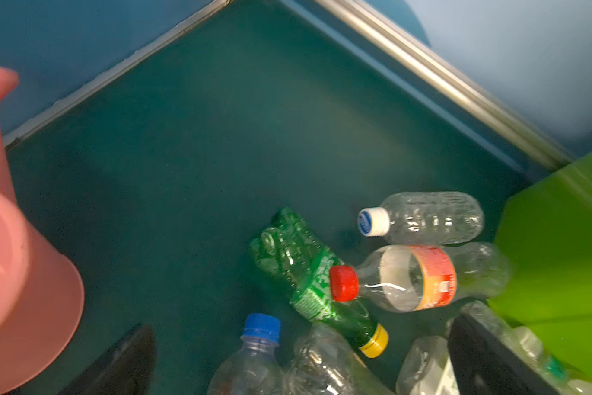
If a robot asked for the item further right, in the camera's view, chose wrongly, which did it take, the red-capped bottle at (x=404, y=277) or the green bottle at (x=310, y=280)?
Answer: The green bottle
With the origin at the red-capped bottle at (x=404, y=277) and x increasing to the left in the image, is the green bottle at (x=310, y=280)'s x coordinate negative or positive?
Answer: Positive
